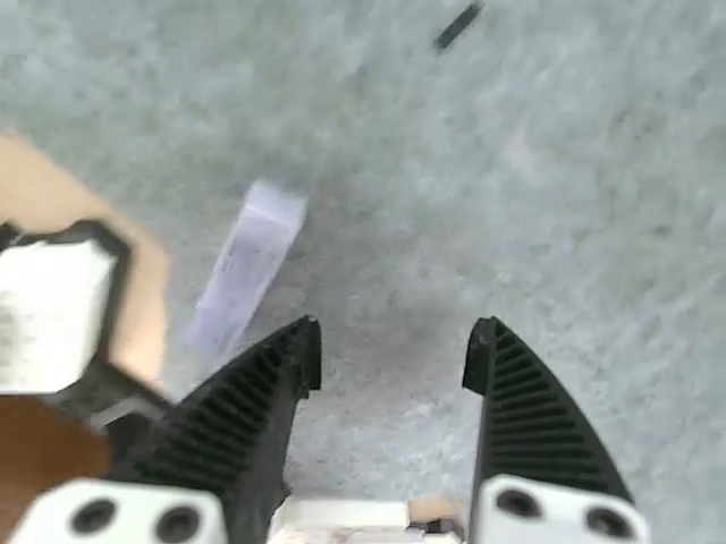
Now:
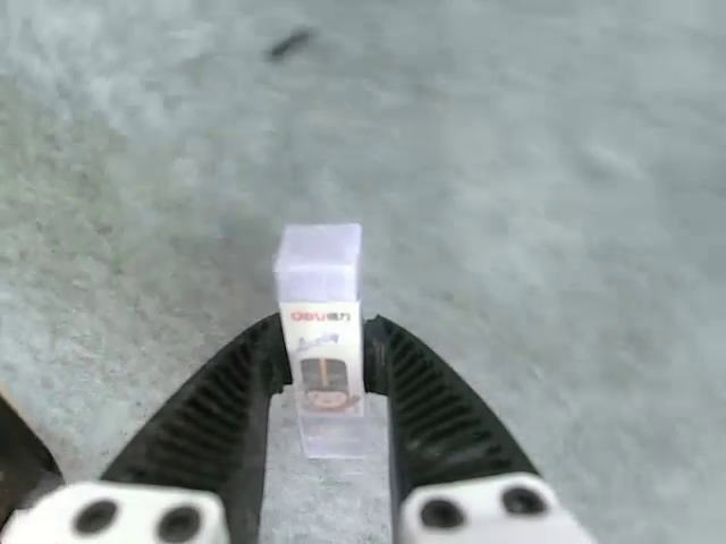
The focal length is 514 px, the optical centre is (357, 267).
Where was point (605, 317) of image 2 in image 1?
out of view
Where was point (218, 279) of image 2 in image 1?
[413, 281]
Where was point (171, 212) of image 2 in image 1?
[357, 231]
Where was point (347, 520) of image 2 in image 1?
hidden
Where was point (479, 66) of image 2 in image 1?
out of view
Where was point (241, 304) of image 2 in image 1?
[440, 298]
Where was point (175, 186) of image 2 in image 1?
[356, 205]
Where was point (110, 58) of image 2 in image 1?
[271, 100]
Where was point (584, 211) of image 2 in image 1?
out of view
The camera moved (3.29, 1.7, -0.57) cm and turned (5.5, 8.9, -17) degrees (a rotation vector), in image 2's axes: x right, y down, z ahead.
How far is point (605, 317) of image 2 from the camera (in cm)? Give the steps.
Match in image 1: out of view, so can't triangulate
Estimated depth ≈ 16.1 cm
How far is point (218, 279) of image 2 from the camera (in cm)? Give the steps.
Match in image 1: (413, 281)
Lens distortion: small
Corrected for the turn = (413, 281) rotated by (-5.5, -8.9, 17) degrees = (320, 334)
Shift in x = 320 − 218 = 102 px
Pixels from centre = 320 − 357 = -37 px
Depth = (focal length × move right − pixels from centre × move ahead) ÷ shift = (514 × 3.29 − (-37) × (-0.57)) ÷ 102 = (1691.06 − 21.09) ÷ 102 = 1669.97 ÷ 102 = 16.4 cm
